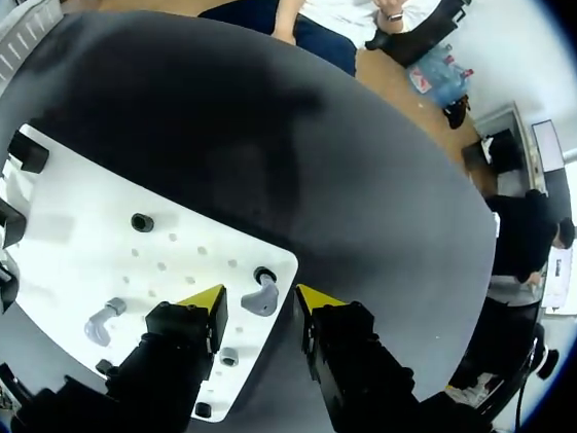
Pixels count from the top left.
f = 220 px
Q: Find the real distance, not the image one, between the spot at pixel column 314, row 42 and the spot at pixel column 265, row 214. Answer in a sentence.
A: Measured point to point, the spot at pixel column 314, row 42 and the spot at pixel column 265, row 214 are 65.9 centimetres apart.
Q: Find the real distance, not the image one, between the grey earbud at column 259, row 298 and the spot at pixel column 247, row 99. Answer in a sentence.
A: Measured point to point, the grey earbud at column 259, row 298 and the spot at pixel column 247, row 99 are 14.0 centimetres apart.
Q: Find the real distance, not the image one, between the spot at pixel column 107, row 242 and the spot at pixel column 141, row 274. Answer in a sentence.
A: Measured point to point, the spot at pixel column 107, row 242 and the spot at pixel column 141, row 274 are 3.2 centimetres apart.
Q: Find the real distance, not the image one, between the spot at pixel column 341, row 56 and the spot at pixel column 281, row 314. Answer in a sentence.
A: Measured point to point, the spot at pixel column 341, row 56 and the spot at pixel column 281, row 314 are 69.3 centimetres apart.
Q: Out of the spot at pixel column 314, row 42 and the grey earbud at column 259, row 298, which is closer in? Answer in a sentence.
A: Measured from the camera, the closer of the spot at pixel column 314, row 42 and the grey earbud at column 259, row 298 is the grey earbud at column 259, row 298.
